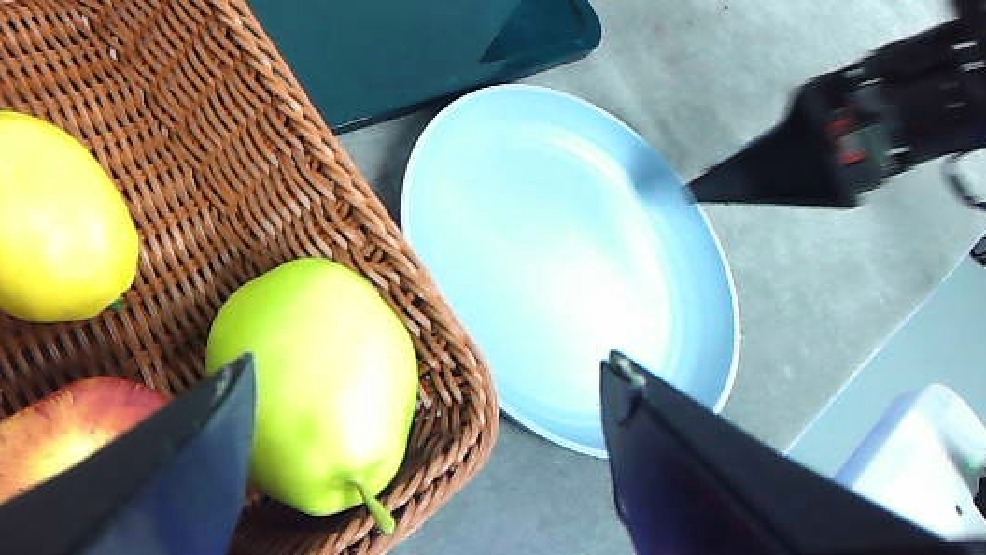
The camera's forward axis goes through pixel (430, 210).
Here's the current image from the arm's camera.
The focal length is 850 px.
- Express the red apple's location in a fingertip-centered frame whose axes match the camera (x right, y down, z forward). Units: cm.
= (-10.3, 3.3, 10.2)
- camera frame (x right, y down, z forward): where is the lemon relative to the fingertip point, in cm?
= (-12.6, -2.8, 14.0)
